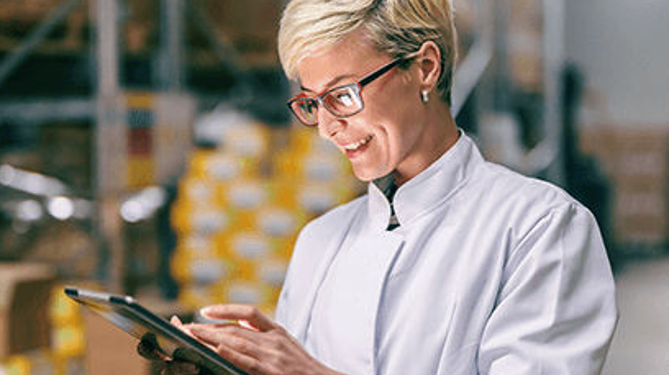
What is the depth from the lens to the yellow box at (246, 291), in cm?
482.0
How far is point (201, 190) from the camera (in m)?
4.965
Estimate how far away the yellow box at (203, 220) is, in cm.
497.3
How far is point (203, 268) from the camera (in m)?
4.996
